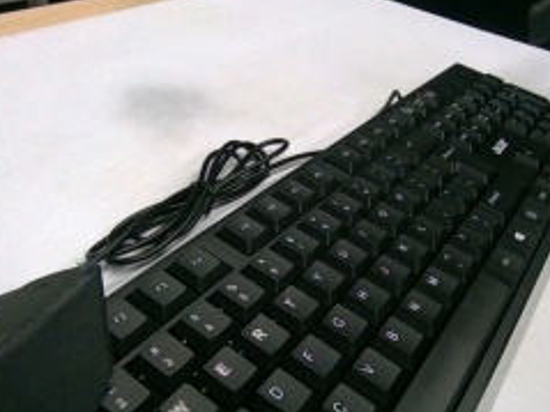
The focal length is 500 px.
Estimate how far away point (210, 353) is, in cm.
17.1
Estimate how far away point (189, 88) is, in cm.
35.2
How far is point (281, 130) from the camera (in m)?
0.33
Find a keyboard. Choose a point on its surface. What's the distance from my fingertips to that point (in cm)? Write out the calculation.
Where the fingertips would meet: pixel (348, 281), depth ≈ 11.4 cm
Keyboard: pixel (311, 332), depth ≈ 18.7 cm
Forward = object depth - fingertip depth = 18.7 - 11.4 = 7.3 cm
Right of the fingertips ≈ -0.7 cm
Down from the fingertips ≈ 2.4 cm
Total distance = sqrt(forward^2 + right^2 + down^2) = sqrt(7.3^2 + (-0.7)^2 + 2.4^2) = 7.7 cm
